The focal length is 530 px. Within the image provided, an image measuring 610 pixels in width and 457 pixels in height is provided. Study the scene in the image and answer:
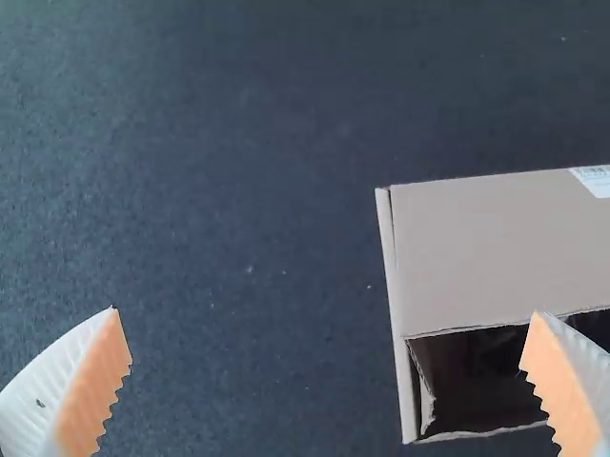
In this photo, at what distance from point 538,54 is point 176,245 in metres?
0.307

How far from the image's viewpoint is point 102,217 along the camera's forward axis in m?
0.379

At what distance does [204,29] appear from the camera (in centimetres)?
41.4

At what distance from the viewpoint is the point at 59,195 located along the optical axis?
0.394 meters

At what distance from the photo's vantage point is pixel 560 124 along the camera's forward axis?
336mm

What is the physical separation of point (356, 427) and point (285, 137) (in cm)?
20.5

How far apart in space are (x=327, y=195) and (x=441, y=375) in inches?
5.51

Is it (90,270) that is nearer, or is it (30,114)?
(90,270)

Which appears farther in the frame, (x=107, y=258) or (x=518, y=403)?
(x=107, y=258)

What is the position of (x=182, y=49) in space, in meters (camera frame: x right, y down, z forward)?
(-0.126, -0.162, 0.411)

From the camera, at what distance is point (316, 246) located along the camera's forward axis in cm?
34.3

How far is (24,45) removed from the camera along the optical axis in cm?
46.9

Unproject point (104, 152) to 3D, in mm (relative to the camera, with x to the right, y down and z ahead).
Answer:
(-186, -71, 396)

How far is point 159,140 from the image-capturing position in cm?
38.8

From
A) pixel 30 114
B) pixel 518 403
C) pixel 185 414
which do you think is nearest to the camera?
pixel 518 403

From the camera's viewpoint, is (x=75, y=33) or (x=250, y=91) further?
(x=75, y=33)

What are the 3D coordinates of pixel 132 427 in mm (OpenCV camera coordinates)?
(-141, 136, 332)

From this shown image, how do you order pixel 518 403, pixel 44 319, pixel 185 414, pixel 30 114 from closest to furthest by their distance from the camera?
pixel 518 403 < pixel 185 414 < pixel 44 319 < pixel 30 114

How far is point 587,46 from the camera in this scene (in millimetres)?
350

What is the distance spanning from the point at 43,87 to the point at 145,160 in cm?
18.1

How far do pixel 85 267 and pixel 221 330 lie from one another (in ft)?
0.423

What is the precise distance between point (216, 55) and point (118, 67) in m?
0.101

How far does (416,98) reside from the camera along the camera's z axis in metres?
0.360
